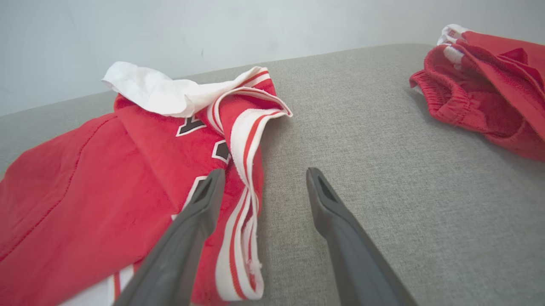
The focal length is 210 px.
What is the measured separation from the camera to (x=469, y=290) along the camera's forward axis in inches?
3.96

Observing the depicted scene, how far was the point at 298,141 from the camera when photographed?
0.186 m

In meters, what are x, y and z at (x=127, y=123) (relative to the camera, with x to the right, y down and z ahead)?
(-0.125, -0.040, 0.176)

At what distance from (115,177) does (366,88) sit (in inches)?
10.34

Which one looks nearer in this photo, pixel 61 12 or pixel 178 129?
pixel 178 129

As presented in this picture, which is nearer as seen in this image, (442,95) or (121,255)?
(121,255)

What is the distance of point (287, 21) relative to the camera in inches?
18.94

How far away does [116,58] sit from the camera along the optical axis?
1.660 feet

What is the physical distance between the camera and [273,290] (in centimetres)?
11.2

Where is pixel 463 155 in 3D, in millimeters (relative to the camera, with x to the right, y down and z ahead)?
(147, -11, 157)

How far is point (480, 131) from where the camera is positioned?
0.161m

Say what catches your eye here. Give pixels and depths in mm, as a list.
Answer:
- dark lettering (187, 125): 173 mm

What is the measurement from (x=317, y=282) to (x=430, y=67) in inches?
8.64

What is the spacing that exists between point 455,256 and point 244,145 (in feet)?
0.446

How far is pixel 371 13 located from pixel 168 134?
0.555m

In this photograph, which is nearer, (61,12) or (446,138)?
(446,138)

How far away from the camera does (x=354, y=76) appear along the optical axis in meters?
0.267

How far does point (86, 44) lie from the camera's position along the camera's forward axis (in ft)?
1.579
